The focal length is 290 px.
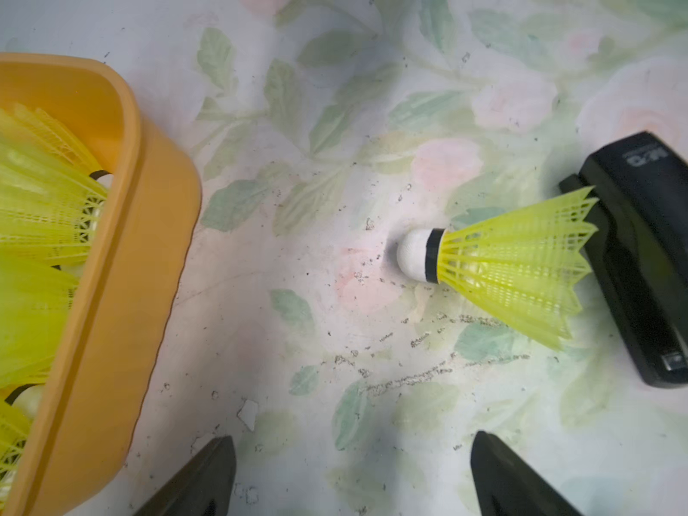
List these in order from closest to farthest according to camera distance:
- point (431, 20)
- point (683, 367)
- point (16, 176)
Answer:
point (683, 367), point (16, 176), point (431, 20)

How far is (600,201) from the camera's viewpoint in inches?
5.26

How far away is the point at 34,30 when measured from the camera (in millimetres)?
285

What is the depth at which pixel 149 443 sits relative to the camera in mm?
178

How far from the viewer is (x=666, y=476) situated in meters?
0.12

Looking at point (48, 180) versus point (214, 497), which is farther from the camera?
point (48, 180)

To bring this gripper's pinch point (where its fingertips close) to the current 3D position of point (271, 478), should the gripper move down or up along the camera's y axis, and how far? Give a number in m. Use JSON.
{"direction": "down", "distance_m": 0.061}

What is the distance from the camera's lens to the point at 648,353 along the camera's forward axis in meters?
0.12

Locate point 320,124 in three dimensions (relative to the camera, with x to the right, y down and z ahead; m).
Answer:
(-0.016, -0.082, 0.197)

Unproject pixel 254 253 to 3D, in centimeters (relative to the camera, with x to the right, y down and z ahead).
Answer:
(-5.7, -0.2, 18.8)

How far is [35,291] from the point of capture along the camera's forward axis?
6.63 inches

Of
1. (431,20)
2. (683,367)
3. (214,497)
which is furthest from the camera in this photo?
(431,20)

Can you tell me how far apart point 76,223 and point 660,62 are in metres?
0.33

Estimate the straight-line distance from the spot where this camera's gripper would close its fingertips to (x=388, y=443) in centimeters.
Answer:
7.1

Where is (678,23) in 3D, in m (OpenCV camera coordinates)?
(0.184, -0.120, 0.162)

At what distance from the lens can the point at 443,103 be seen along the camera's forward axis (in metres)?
0.18

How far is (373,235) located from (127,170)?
12.4 cm

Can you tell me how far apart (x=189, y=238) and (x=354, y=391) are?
138 millimetres

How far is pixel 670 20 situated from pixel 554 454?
22.8cm

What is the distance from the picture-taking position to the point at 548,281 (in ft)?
0.36

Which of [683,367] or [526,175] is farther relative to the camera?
[526,175]

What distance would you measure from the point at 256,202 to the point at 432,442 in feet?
0.56

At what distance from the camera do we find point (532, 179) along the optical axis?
0.528 feet

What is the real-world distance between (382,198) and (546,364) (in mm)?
121

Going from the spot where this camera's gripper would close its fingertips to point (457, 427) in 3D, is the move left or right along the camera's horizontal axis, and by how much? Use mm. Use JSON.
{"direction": "right", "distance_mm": 56}

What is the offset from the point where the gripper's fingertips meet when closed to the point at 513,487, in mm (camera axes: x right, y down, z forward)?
(38, -5, -27)

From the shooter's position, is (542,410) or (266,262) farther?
(266,262)
